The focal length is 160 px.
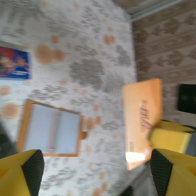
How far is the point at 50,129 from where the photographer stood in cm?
33.6

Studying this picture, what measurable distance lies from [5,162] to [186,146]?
0.163 m

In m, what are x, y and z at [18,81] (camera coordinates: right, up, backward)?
(-0.153, 0.032, -0.299)

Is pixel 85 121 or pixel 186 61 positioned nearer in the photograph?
pixel 85 121

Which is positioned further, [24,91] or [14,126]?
[24,91]

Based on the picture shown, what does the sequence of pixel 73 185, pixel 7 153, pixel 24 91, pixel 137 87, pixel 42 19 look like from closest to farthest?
1. pixel 137 87
2. pixel 7 153
3. pixel 24 91
4. pixel 42 19
5. pixel 73 185

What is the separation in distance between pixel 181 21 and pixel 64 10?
51.9 centimetres

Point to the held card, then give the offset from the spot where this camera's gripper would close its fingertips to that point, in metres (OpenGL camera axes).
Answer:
(141, 118), offset (0.044, 0.014, -0.064)

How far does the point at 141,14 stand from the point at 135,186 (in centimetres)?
76.5

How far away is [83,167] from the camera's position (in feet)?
1.369

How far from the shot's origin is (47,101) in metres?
0.347

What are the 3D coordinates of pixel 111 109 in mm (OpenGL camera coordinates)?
(45, -38, -545)

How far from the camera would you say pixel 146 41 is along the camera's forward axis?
2.514 ft

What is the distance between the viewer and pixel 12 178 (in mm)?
61

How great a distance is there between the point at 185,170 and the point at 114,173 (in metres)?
0.512

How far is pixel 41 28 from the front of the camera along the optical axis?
1.157 feet

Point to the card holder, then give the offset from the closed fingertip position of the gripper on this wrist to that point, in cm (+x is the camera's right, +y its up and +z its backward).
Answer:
(52, 128), offset (-9.8, -3.2, -24.4)

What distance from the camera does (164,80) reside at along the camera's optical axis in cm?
72.0

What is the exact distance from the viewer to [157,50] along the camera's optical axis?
73.6cm
